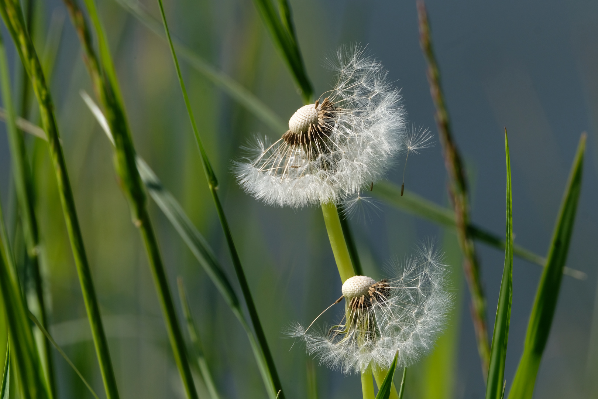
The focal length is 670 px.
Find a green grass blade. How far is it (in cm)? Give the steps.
Location: (448, 221)
Edge pixels: (375, 186), (585, 278)
Size in the image = sqrt((585 - 375)**2 + (278 - 186)**2) = 229 px
True size ~ 6.8 cm
Distance = focal length * true size / size in the image = 670 * 6.8 / 229 = 19.9 cm
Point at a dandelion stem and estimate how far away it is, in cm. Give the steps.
Location: (338, 241)
Edge pixels: (327, 203), (348, 278)
Size in the image = sqrt((348 - 327)**2 + (278 - 203)**2) = 78 px
True size ~ 1.6 cm
Distance = focal length * true size / size in the image = 670 * 1.6 / 78 = 13.7 cm
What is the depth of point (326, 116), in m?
0.152
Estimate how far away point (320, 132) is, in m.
0.148
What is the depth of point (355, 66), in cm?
19.3
